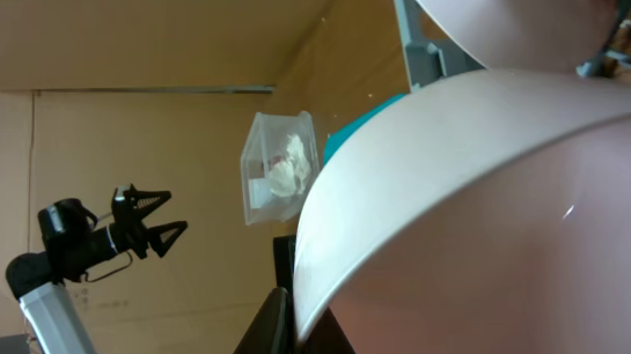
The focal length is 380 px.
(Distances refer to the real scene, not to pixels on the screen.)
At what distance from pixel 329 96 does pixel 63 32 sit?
0.508 meters

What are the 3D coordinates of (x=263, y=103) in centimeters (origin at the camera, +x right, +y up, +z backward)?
(-16.6, 23.4, -118.4)

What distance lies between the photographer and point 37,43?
69.4 cm

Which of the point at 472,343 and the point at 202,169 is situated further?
the point at 202,169

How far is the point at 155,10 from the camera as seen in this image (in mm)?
619

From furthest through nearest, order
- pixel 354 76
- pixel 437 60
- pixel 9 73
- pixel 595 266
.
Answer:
pixel 9 73 → pixel 354 76 → pixel 437 60 → pixel 595 266

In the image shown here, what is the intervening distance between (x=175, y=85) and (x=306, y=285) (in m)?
1.021

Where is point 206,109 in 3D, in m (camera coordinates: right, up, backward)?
(-0.330, 0.205, -1.117)

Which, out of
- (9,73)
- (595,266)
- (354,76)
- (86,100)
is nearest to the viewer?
(595,266)

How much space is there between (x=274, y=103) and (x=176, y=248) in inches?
19.74

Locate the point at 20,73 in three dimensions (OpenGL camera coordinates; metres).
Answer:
(-0.685, 0.241, -0.823)

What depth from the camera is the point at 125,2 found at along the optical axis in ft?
1.919

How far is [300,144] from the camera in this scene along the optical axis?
0.772m

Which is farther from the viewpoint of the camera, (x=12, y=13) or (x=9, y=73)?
(x=9, y=73)

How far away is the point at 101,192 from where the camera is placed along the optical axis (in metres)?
1.002

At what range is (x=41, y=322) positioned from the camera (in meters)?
0.549

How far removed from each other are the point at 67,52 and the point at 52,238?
398mm

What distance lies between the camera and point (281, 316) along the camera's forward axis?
0.252ft

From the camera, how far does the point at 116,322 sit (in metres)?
0.994

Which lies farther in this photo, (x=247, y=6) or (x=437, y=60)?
(x=247, y=6)

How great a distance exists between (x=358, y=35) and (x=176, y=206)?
762mm

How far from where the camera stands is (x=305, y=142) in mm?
759
